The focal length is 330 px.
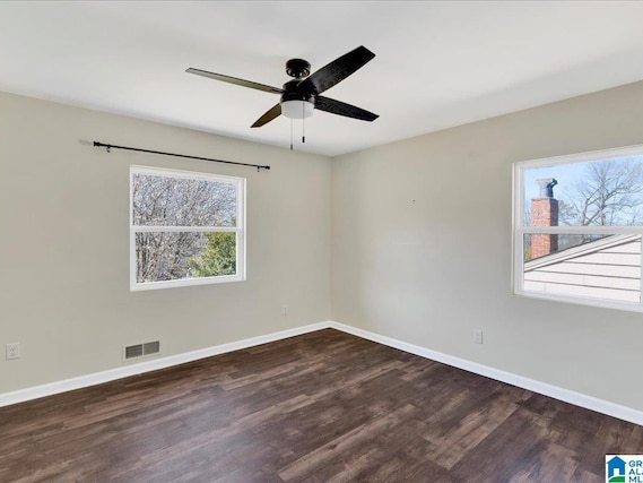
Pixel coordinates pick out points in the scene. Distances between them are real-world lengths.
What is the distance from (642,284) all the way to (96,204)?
14.8 feet

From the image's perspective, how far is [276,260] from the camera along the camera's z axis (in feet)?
14.3

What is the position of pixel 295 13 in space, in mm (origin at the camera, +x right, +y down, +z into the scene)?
(-134, -1167, 1701)

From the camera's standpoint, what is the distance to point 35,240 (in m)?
2.74

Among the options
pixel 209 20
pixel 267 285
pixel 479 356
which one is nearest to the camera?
pixel 209 20

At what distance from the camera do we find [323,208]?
4.89 metres

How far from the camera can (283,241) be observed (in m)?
4.41

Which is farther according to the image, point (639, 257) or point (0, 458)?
point (639, 257)

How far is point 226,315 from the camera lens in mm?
3882

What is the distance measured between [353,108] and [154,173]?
227cm

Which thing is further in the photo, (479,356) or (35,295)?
(479,356)

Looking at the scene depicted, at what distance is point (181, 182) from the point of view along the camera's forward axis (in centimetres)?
362

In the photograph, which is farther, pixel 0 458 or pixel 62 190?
pixel 62 190

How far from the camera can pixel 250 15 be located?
1721mm

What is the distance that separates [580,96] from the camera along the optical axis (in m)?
2.74

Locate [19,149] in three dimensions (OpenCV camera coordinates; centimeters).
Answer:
(-246, -74, 267)

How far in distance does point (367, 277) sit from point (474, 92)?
2528mm

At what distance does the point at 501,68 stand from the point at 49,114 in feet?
11.7

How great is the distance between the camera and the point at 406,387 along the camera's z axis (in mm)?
3028

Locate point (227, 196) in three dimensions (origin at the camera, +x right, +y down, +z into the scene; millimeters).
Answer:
(-1126, -542, 3977)

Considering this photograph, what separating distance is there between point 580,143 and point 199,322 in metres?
3.97

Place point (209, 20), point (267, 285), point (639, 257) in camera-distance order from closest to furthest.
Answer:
point (209, 20) < point (639, 257) < point (267, 285)

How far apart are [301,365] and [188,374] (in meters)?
1.12
